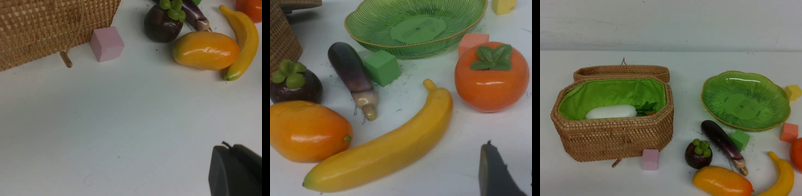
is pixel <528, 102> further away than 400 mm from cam no
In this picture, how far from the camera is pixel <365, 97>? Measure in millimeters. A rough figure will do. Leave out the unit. 318
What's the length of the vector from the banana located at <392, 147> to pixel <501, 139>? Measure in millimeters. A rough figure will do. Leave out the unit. 119
